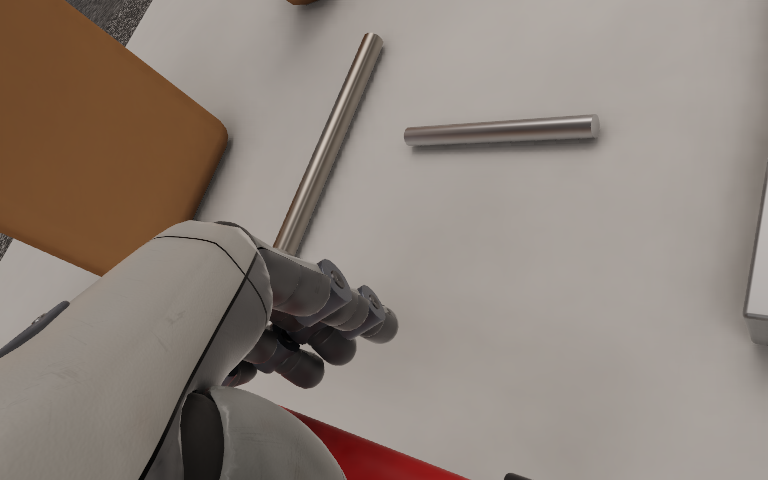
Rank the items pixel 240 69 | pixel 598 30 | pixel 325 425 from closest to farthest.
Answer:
pixel 325 425 → pixel 598 30 → pixel 240 69

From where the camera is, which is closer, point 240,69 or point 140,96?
point 140,96

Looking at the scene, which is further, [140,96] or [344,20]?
[344,20]

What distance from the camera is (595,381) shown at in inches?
9.73

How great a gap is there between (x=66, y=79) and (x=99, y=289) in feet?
1.180

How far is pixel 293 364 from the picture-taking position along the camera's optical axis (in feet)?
0.700

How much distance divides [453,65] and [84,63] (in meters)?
0.257

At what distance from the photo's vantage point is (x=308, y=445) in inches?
4.06

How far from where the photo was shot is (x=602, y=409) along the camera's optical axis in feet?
0.789

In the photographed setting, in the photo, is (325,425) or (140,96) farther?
(140,96)

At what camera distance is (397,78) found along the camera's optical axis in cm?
42.1

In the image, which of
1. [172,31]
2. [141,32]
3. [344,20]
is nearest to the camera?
[344,20]

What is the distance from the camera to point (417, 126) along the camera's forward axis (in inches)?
15.15

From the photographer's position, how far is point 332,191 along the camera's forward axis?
0.405 meters

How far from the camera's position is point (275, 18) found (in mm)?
577

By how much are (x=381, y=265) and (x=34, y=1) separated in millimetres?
288

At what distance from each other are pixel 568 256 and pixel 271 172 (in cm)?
25.8

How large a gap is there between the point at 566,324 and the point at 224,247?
7.31 inches

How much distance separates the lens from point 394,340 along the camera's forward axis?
31.7cm

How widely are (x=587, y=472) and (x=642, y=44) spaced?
21.9 centimetres

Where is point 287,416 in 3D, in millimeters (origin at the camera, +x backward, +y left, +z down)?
(-105, 17, 32)

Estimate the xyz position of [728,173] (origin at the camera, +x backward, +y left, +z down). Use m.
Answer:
(-0.255, -0.150, -0.029)

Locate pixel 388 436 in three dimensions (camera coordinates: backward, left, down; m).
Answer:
(-0.292, -0.002, 0.098)
